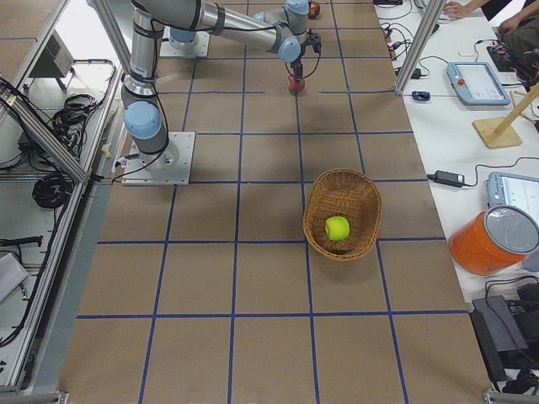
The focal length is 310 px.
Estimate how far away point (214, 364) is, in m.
0.88
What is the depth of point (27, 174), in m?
1.98
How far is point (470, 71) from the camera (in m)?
1.58
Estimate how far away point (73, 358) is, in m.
0.89
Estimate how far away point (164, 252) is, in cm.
104.6
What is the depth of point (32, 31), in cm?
160.8
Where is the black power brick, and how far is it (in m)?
(444, 178), 1.255 m
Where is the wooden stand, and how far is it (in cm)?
(502, 131), 136.3 cm
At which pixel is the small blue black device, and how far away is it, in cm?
(416, 95), 149.4 cm
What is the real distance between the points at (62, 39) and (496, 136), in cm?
278.2
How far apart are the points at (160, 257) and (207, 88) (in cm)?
81.2
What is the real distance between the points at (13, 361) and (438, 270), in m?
1.91
